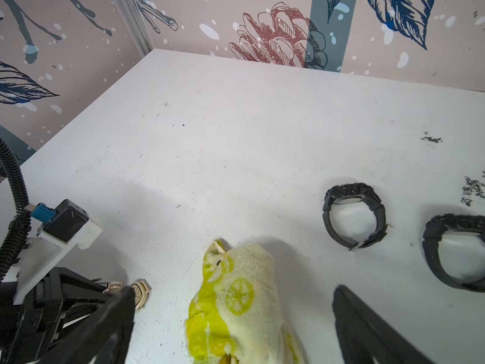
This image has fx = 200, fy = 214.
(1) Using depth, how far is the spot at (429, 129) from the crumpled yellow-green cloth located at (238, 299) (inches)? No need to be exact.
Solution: Approx. 16 in.
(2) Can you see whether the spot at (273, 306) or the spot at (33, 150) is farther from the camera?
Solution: The spot at (33, 150).
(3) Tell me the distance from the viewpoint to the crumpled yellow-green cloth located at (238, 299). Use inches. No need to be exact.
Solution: Approx. 8 in.
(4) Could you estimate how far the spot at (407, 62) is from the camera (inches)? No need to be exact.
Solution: Approx. 17 in.
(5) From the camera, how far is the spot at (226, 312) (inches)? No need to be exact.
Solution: Approx. 8 in.
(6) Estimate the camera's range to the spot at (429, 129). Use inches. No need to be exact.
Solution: Approx. 14 in.
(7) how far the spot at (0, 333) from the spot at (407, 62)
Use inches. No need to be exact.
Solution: Approx. 28 in.
